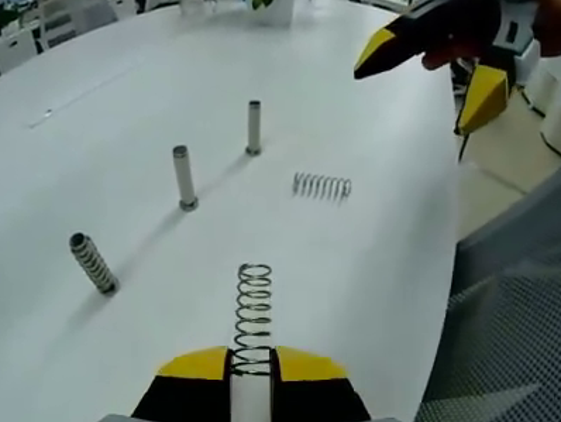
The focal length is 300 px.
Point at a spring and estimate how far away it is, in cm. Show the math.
Position in the image: (312, 185)
Opposite edges: (294, 183), (350, 191)
Apparent size = √((350 − 294)² + (191 − 183)²) = 57 px
Physical size ≈ 5.4 cm
Distance = focal length × physical size / apparent size = 300 × 5.4 / 57 = 28.4 cm
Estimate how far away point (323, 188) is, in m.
0.275
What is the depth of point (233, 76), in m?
0.453
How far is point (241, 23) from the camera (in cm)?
75.9
